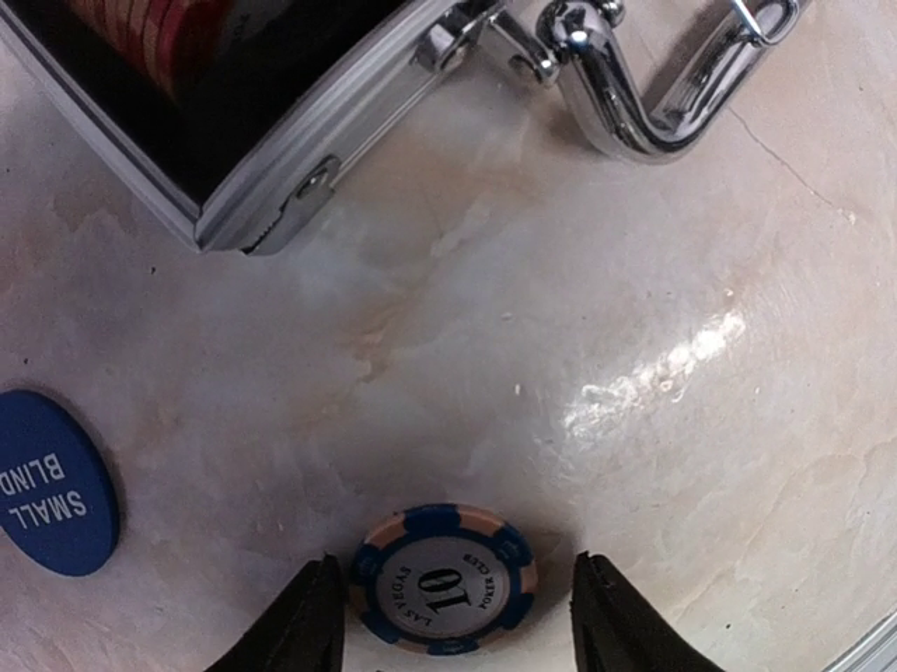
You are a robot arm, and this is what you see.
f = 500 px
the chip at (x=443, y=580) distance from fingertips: 0.4 cm
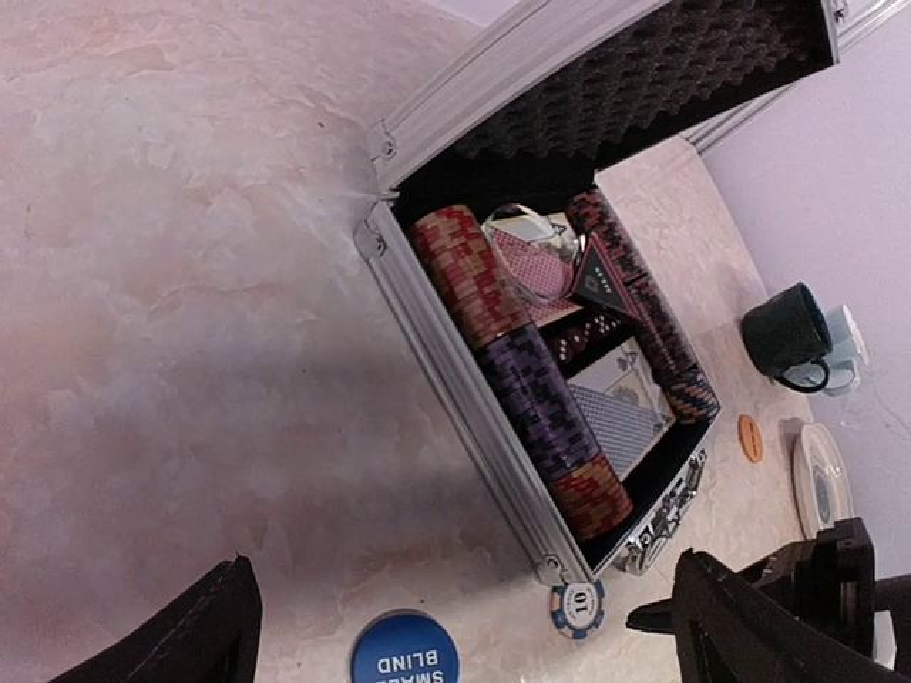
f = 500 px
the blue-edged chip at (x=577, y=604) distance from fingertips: 17.5 cm
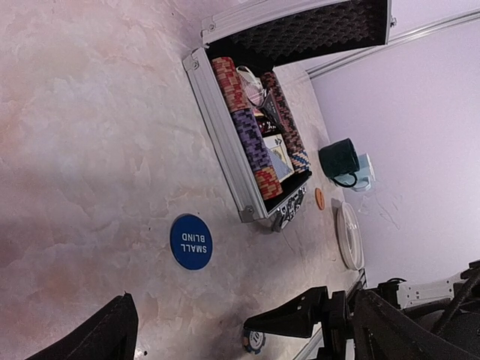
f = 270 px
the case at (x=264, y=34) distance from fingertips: 32.5 cm
